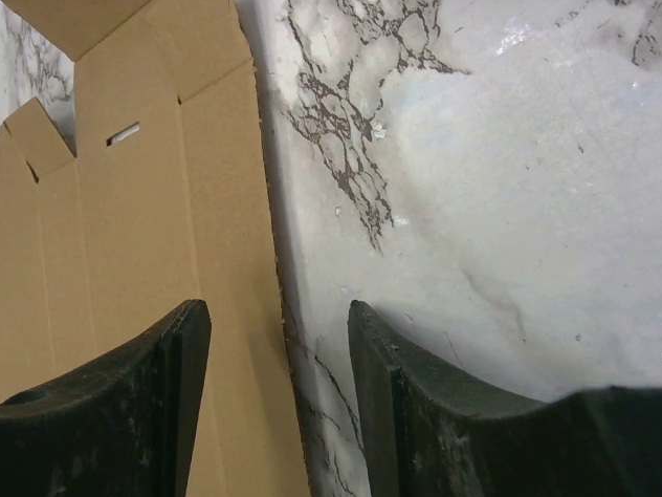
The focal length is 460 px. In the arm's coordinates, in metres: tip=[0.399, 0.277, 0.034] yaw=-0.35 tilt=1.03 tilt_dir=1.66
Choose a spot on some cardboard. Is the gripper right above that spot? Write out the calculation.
Cardboard: at (119, 231)
Where the gripper would land: (311, 304)
Error right in the picture ≈ -0.112 m
Error up in the picture ≈ 0.032 m
Picture right, in the arm's axes = (cos(yaw), sin(yaw)) = (cos(-0.35), sin(-0.35)) = (0.939, -0.343)
Picture up, in the arm's axes = (-sin(yaw), cos(yaw)) = (0.343, 0.939)
Move = error right × picture right + error up × picture up = -0.112 × (0.939, -0.343) + 0.032 × (0.343, 0.939) = (-0.094, 0.068) m
Target = tip + move = (0.399, 0.277) + (-0.094, 0.068) = (0.305, 0.345) m
Distance to move = √((-0.094)² + 0.068²) = 0.116 m
Lined up (within 0.02 m)? 0.116 ≥ 0.02, so no
